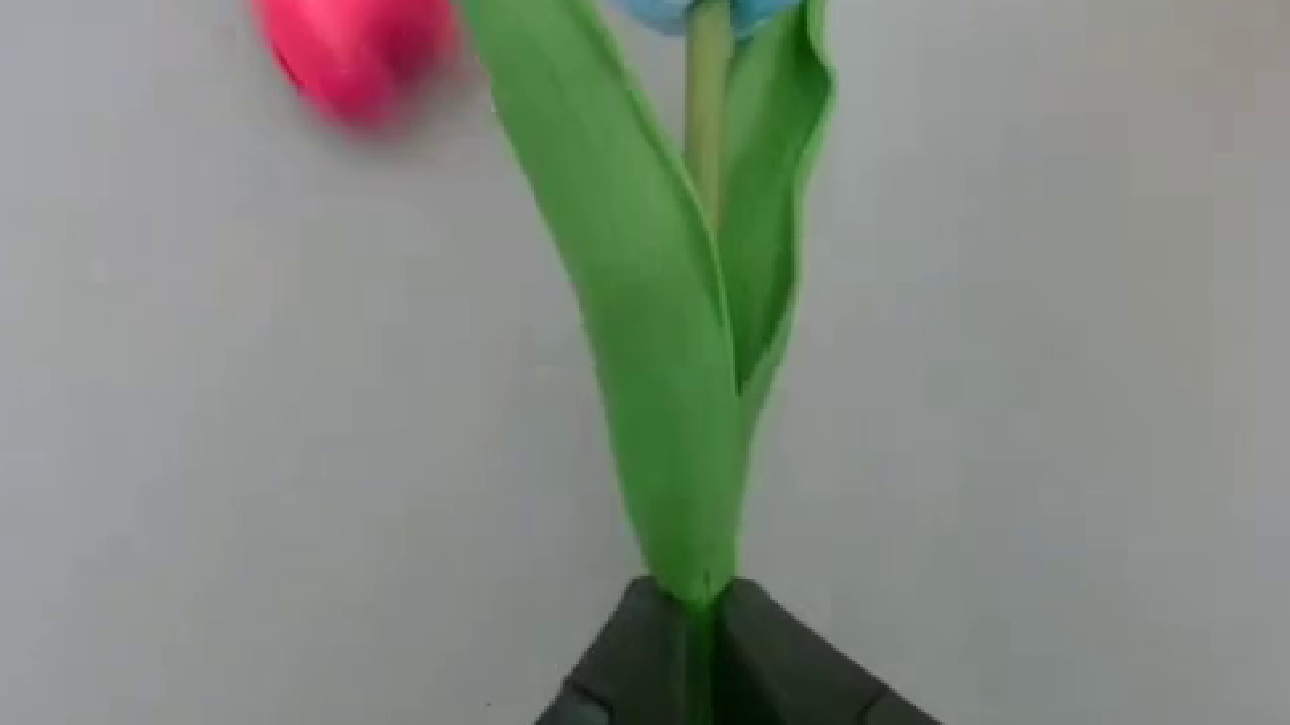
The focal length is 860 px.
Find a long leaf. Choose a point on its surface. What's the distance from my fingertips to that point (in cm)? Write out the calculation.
Where the fingertips would meet: pixel (707, 614), depth ≈ 10.9 cm
Long leaf: pixel (598, 155), depth ≈ 9.8 cm
Ahead = object depth − fingertip depth = 9.8 − 10.9 = -1.1 cm
Right of the fingertips ≈ -1.3 cm
Down from the fingertips ≈ -5.4 cm
Straight-line distance = √(ahead² + right² + down²) = √((-1.1)² + (-1.3)² + (-5.4)²) = 5.7 cm
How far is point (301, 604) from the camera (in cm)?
14.2
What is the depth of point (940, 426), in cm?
14.2
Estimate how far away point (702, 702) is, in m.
0.094
